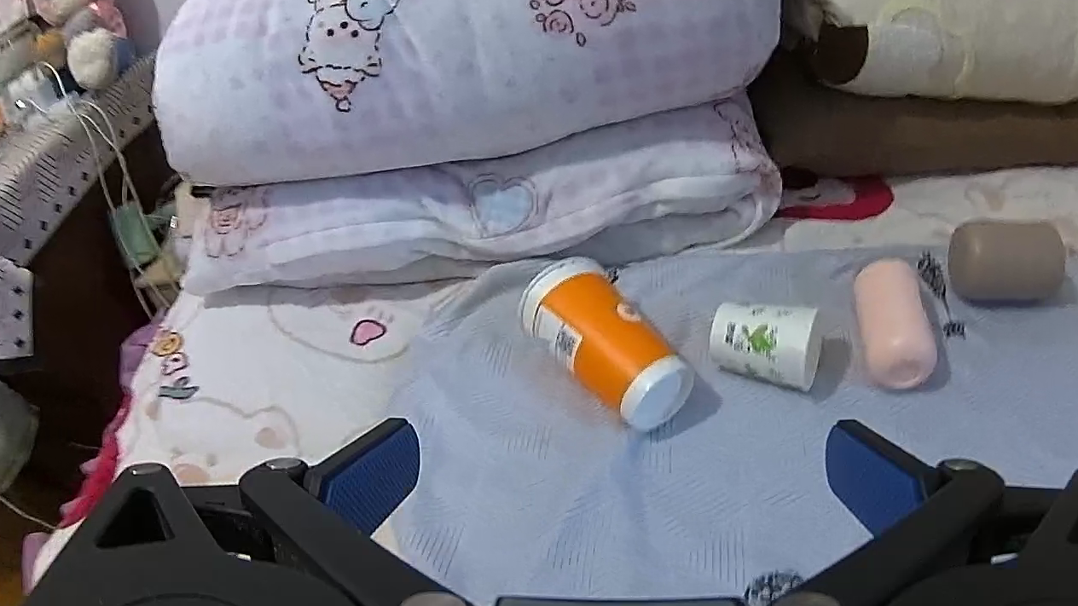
Question: Against the orange paper cup at column 572, row 306, is the brown cushion at column 832, row 133 positioned right or left in this shot?
Options: left | right
Answer: right

Question: To get the brown cushion at column 832, row 133 to the orange paper cup at column 572, row 306, which way does it have to go in the frame: down or up?
Options: up | down
Answer: down

Question: Suppose the fingers open to 4 centimetres. Is the orange paper cup at column 572, row 306 narrow enough to slip between them?
Options: No | Yes
Answer: No

